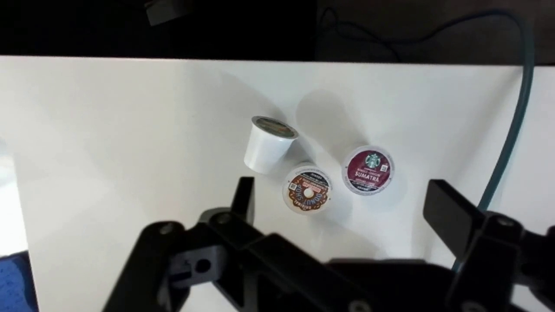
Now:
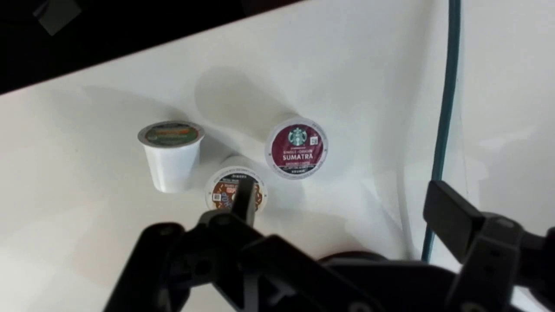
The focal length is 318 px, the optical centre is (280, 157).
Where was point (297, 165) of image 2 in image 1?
[364, 183]
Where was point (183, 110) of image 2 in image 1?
[285, 114]
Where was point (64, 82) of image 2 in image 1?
[209, 66]
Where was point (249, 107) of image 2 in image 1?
[335, 127]
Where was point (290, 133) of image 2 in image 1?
[368, 156]
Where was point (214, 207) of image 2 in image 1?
[287, 194]
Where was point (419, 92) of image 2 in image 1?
[474, 160]
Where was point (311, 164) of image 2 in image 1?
[375, 186]
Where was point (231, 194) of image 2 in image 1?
[305, 188]
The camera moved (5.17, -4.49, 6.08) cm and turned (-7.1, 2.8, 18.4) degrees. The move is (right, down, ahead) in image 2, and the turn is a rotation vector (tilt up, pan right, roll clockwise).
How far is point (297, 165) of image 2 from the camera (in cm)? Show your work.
Match in image 1: (364, 183)
Lens distortion: small
Without the rotation = (364, 183) rotated by (7.1, -2.8, -18.4) degrees = (346, 119)
Disparity in x = 346 - 297 = 49 px
Pixels from centre = 346 - 280 = 66 px
Depth = (focal length * move right - pixels from centre * move ahead) / disparity = (318 * 5.17 - 66 * 6.08) / 49 = (1644.06 - 401.28) / 49 = 1242.78 / 49 = 25.4 cm
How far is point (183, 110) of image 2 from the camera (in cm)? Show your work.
Match in image 1: (285, 114)
Lens distortion: small
Without the rotation = (285, 114) rotated by (7.1, -2.8, -18.4) degrees = (249, 77)
Disparity in x = 249 - 183 = 66 px
Pixels from centre = 249 - 280 = -31 px
Depth = (focal length * move right - pixels from centre * move ahead) / disparity = (318 * 5.17 - (-31) * 6.08) / 66 = (1644.06 - (-188.48)) / 66 = 1832.54 / 66 = 27.8 cm
